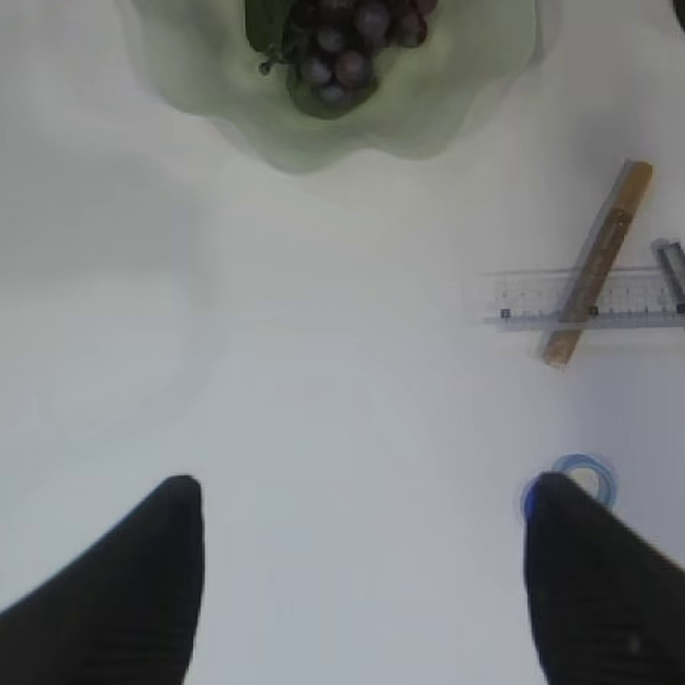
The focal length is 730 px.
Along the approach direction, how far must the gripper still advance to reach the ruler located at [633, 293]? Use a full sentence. Ignoring sideways offset, the ruler located at [633, 293] is ahead of the fingertips along the gripper's pointing direction by 30.6 cm.
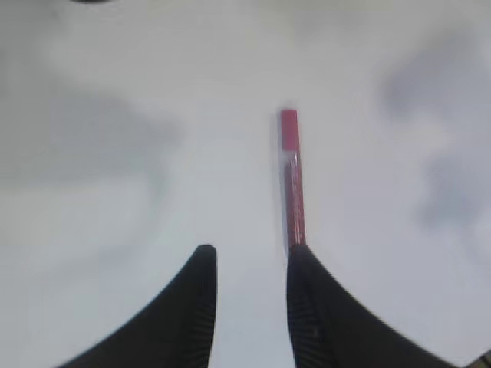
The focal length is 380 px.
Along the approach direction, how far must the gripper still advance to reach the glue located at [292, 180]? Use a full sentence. Ignoring sideways offset, the glue located at [292, 180] is ahead of the fingertips along the gripper's pointing direction by 17.3 cm.
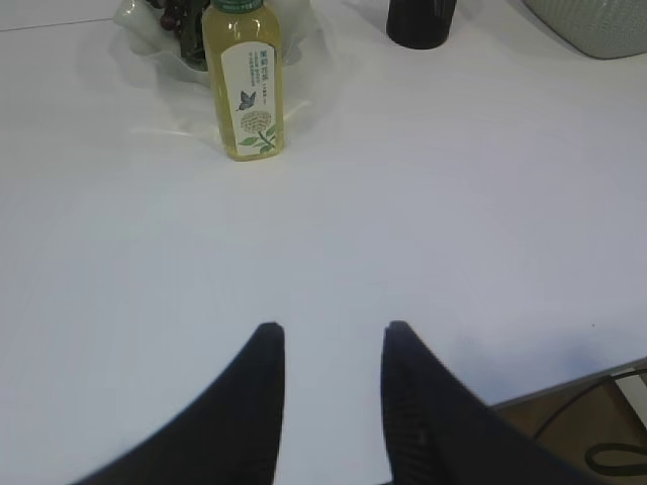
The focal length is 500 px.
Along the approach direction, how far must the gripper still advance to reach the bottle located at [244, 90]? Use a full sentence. Ignoring sideways offset, the bottle located at [244, 90] is ahead of the fingertips along the gripper's pointing direction by 33.7 cm.
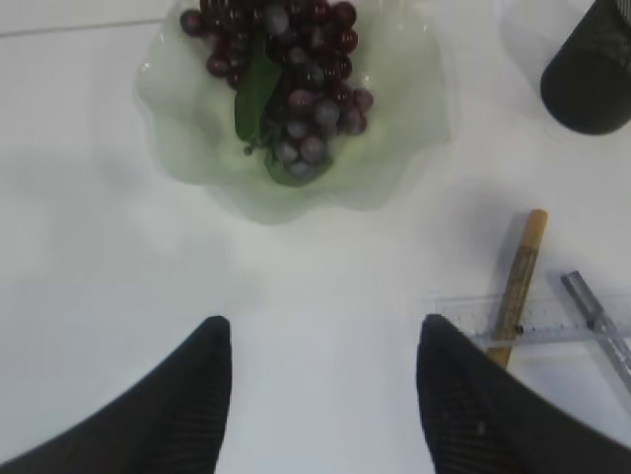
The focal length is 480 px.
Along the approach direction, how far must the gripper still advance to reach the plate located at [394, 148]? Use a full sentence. Ignoring sideways offset, the plate located at [394, 148] is ahead of the fingertips along the gripper's pointing direction by 26.5 cm.
